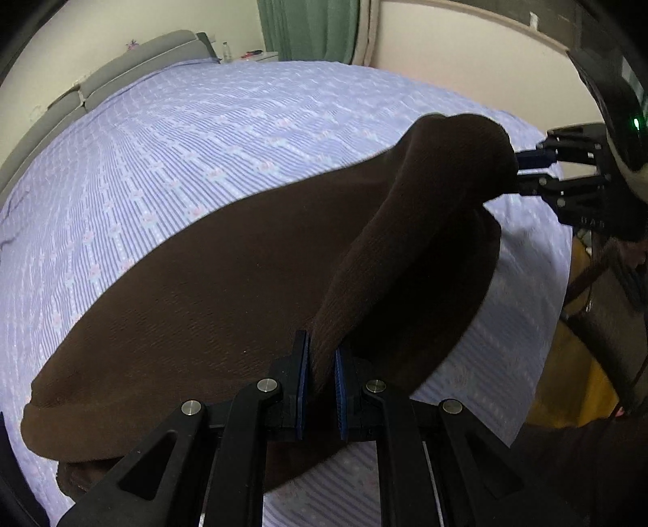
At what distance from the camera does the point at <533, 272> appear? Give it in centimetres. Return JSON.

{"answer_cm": 18}

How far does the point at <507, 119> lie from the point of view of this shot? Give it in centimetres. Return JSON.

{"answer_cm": 42}

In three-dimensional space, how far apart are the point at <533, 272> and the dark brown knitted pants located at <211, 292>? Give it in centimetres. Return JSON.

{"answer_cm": 29}

